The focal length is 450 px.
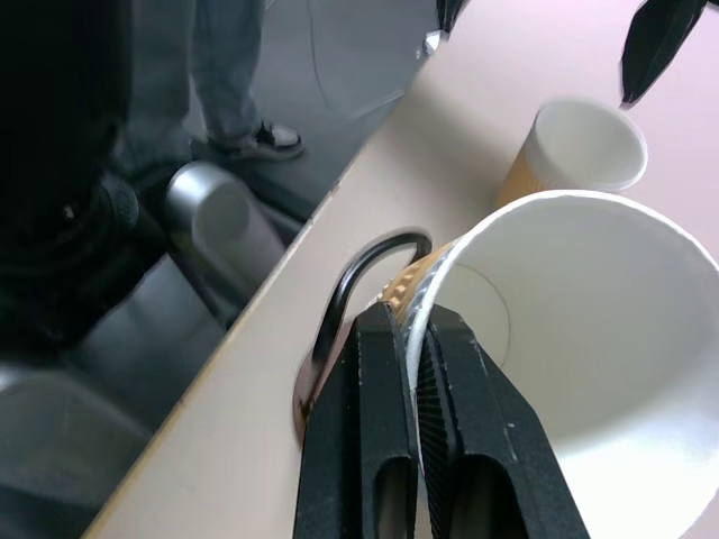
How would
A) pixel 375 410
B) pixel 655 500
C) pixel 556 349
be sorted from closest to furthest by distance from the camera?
pixel 375 410
pixel 655 500
pixel 556 349

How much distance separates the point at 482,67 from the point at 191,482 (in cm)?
40.8

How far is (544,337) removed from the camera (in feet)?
0.46

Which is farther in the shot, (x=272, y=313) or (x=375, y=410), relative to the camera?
(x=272, y=313)

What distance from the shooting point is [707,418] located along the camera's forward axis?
0.326 feet

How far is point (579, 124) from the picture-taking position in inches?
11.12

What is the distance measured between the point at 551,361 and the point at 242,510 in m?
0.17

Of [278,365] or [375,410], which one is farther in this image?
[278,365]

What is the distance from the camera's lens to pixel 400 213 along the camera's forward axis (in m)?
0.32

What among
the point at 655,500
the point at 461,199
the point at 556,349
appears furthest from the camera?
the point at 461,199

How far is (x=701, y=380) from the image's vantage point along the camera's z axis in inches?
4.01

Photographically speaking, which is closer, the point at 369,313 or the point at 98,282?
the point at 369,313

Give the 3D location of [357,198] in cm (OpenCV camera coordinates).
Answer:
(0.4, -5.1, 31.5)

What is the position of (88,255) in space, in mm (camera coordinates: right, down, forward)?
(-210, -12, 350)

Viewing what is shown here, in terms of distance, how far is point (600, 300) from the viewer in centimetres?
11.7

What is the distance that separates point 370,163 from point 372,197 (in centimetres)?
3.1

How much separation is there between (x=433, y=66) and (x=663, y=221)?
361mm

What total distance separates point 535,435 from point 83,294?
38.2cm

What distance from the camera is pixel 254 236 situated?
1.596 ft

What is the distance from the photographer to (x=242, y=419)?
237 millimetres

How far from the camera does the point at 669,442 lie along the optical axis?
0.10 meters

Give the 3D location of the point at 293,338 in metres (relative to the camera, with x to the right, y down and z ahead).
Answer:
(-0.034, 0.040, 0.261)
